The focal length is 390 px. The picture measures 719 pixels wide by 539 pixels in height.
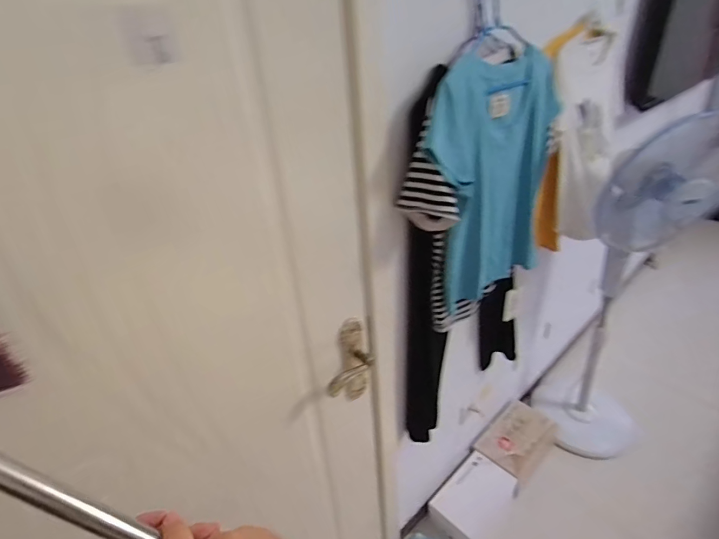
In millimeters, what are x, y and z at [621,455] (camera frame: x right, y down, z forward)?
(980, 697, 1522)

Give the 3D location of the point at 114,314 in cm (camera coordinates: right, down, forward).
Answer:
(-30.0, 5.4, 47.7)

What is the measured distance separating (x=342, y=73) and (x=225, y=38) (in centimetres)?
19.0

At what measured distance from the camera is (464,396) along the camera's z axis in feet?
4.631

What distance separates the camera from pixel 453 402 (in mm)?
1405

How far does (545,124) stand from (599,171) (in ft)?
1.520

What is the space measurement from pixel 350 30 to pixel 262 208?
29.5 centimetres

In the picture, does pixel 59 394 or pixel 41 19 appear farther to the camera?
pixel 59 394

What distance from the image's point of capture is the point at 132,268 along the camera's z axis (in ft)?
1.566

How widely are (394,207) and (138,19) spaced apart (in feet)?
1.577

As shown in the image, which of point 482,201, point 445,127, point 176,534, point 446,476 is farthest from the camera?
point 446,476

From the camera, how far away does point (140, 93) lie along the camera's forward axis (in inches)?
16.73

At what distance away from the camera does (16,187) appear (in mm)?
379

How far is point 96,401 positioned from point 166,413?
0.112 meters

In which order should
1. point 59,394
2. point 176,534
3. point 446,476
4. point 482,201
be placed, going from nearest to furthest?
point 176,534 < point 59,394 < point 482,201 < point 446,476

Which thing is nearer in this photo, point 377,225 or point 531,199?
point 377,225

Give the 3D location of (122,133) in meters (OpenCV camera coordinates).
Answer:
(-0.263, -0.151, 0.426)

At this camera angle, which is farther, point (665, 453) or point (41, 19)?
point (665, 453)

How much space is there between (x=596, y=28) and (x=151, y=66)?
1487 mm

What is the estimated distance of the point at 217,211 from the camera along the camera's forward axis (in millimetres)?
527

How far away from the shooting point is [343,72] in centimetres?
59.7

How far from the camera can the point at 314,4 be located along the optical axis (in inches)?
22.30

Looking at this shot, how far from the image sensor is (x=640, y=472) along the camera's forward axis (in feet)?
4.905
